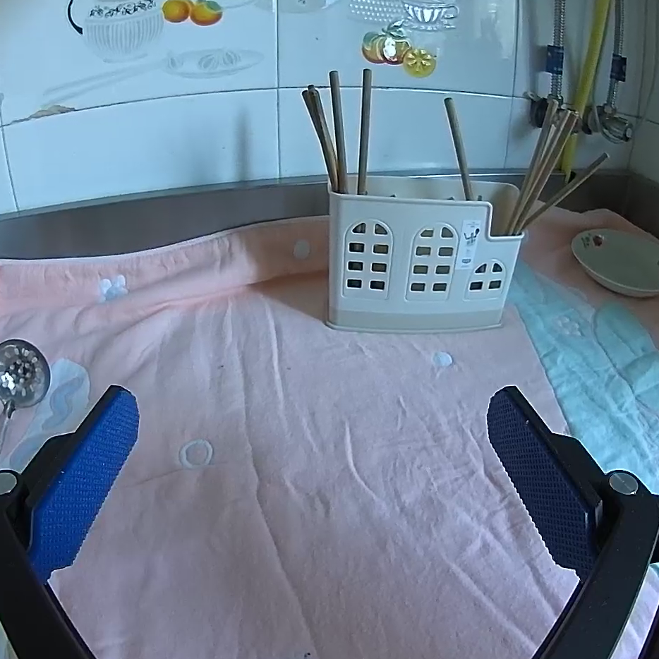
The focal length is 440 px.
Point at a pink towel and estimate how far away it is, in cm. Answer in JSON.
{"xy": [309, 482], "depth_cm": 27.6}
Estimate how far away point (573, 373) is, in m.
0.36
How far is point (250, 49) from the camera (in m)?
0.43
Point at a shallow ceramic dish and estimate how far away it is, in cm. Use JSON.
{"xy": [626, 271], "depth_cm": 51.6}
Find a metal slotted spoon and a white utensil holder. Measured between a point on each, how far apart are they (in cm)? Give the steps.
Metal slotted spoon: at (17, 373), depth ≈ 31.5 cm
White utensil holder: at (422, 271), depth ≈ 40.1 cm
Offset in the image plane ≈ 37.7 cm
Depth offset = 40.1 − 31.5 = 8.6 cm
Distance = √(offset in the image plane² + depth offset²) = √(37.7² + 8.6²) = 38.7 cm
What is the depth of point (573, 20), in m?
0.49
